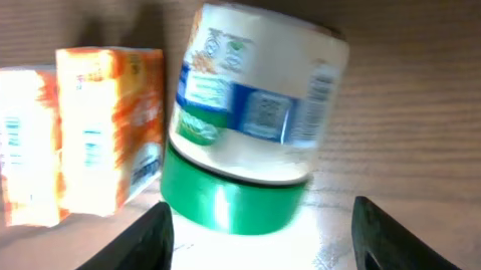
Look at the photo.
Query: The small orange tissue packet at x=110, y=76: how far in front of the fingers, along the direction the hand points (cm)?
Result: Roughly 5.8 cm.
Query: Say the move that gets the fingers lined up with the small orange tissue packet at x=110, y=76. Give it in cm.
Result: Left by 6.1 cm; up by 2.7 cm.
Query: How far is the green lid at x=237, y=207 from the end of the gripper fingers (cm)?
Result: Roughly 2.7 cm.
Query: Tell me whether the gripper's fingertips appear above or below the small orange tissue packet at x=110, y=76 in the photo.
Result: Below.
